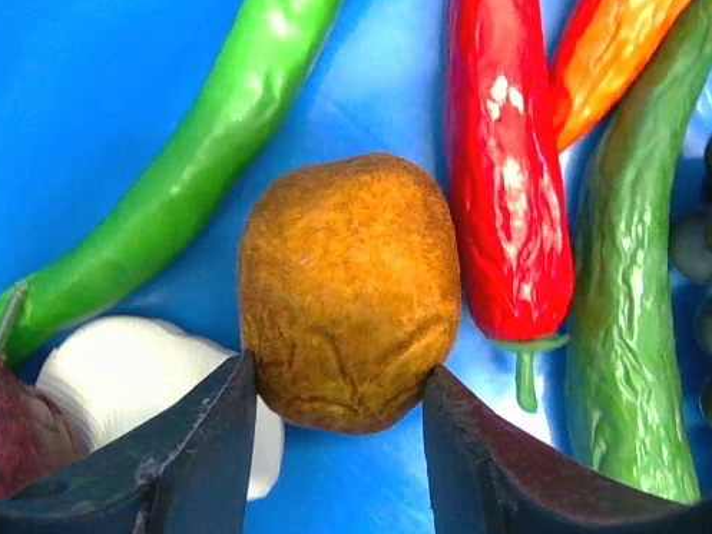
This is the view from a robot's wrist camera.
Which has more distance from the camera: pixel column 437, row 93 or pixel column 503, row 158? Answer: pixel column 437, row 93
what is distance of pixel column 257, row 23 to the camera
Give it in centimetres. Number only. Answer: 14.5
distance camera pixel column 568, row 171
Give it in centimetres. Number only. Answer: 16.1
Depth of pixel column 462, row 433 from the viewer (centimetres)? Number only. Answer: 9.6
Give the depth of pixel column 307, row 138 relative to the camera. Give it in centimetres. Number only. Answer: 16.7
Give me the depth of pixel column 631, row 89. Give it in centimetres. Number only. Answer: 15.2
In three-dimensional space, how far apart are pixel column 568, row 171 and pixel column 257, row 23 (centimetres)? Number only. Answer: 8.5
